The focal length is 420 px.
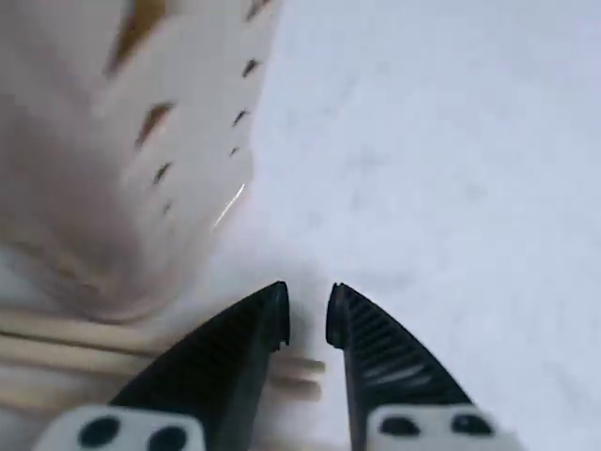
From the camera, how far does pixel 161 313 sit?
0.421 ft

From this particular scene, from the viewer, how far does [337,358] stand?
0.14 m

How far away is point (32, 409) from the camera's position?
0.374 ft

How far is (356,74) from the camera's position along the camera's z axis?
17.4cm

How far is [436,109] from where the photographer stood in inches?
6.98

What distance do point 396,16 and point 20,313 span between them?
0.18 metres

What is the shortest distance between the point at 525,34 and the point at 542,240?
10.5 cm

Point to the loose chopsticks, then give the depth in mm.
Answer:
(302, 365), 134 mm

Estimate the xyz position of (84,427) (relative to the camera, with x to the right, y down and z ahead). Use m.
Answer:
(-0.039, 0.035, 0.073)

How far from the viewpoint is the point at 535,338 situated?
0.15m

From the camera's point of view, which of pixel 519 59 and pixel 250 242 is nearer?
pixel 250 242

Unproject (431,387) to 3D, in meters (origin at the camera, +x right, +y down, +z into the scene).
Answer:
(0.024, 0.033, 0.087)

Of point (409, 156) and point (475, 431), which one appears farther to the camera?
point (409, 156)

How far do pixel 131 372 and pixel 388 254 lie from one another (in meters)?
0.09

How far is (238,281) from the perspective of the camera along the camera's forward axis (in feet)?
0.45

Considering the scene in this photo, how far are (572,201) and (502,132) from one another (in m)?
0.04

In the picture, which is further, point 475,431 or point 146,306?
point 146,306

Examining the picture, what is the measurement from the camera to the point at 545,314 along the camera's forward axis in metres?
0.16
